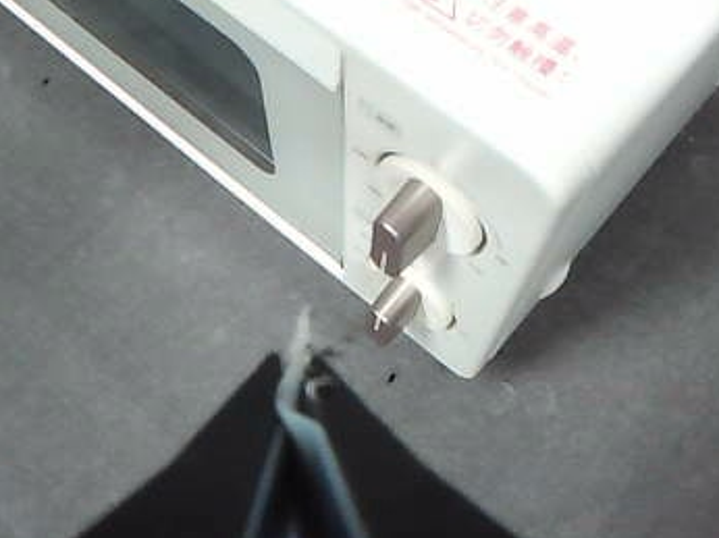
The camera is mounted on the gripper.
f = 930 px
Pixel 555,406 appears at a camera distance of thirty-nine centimetres.
Looking at pixel 383,77 and pixel 23,146, what sits nearer the lens is pixel 383,77.
The z-distance from the camera to pixel 682,277 is forty-one centimetres.
Between pixel 217,524 and pixel 55,306, the nearer to the camera turns out to be pixel 217,524.
The camera is separated from pixel 69,441 by thirty-eight centimetres.
